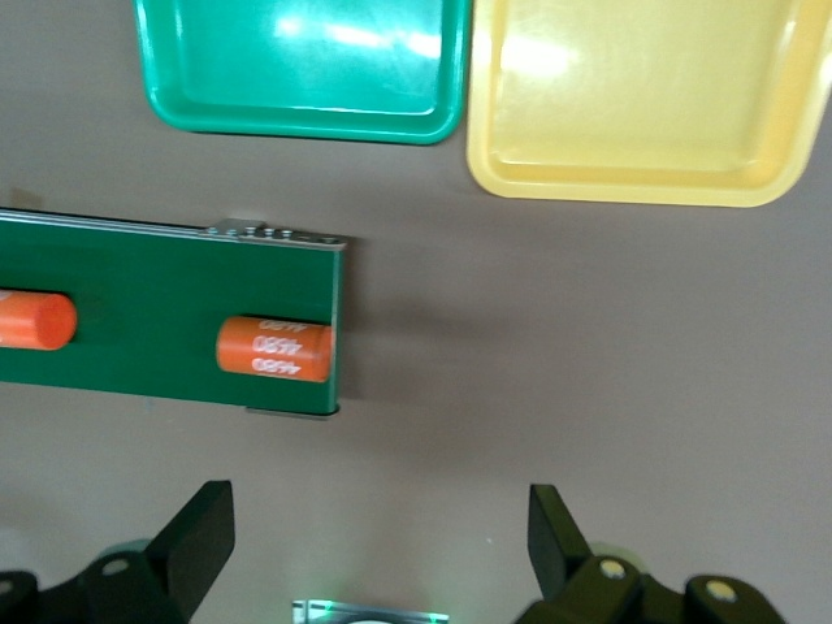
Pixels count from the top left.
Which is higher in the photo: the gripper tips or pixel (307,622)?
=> the gripper tips
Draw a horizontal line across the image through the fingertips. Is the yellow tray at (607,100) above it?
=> yes
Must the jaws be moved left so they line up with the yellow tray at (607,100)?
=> no
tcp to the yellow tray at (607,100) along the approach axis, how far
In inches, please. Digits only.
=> 10.4
